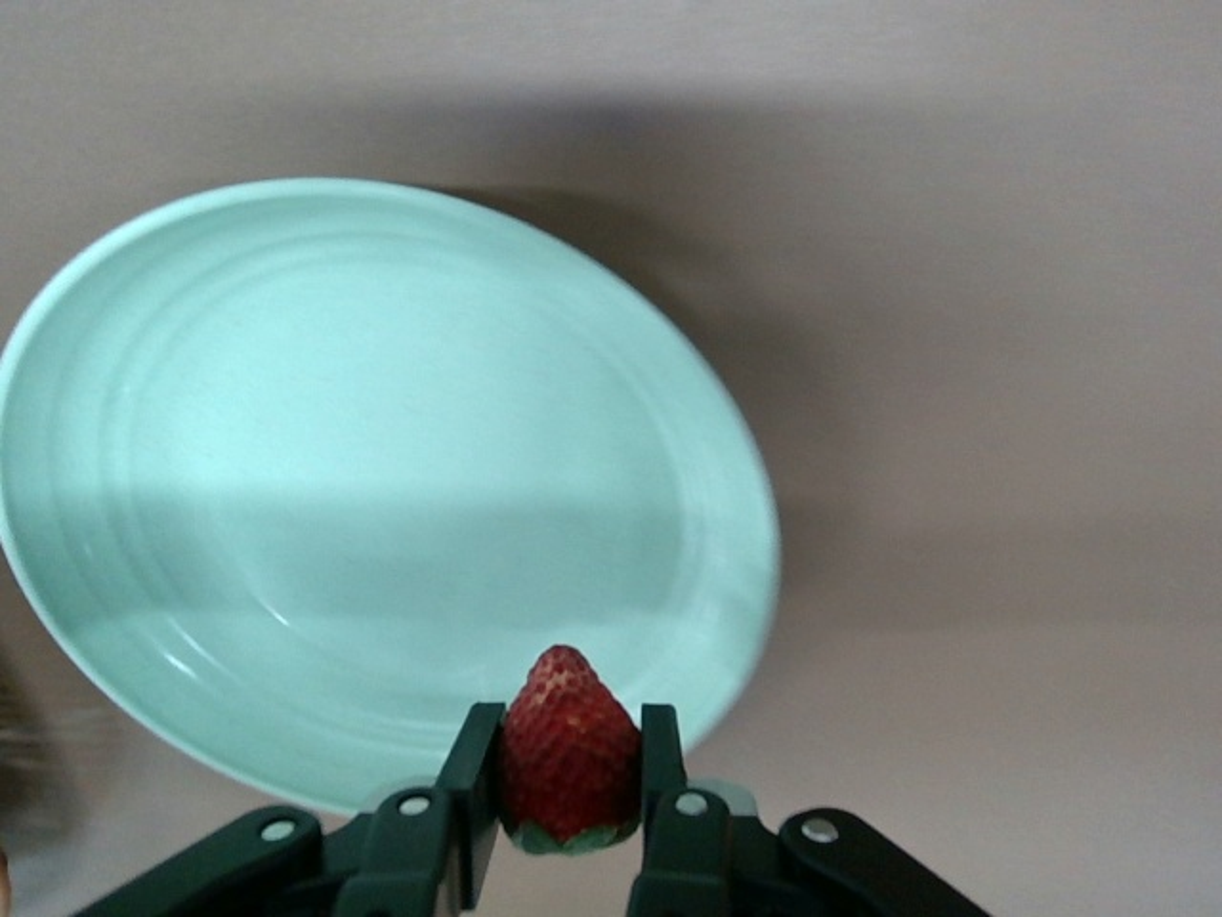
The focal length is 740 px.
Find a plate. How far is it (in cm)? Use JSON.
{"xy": [365, 480], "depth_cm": 20.6}
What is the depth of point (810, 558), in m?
0.22
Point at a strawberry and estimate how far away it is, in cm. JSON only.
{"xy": [568, 742], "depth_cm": 13.9}
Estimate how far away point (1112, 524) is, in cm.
21.0
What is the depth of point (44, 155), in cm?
17.1
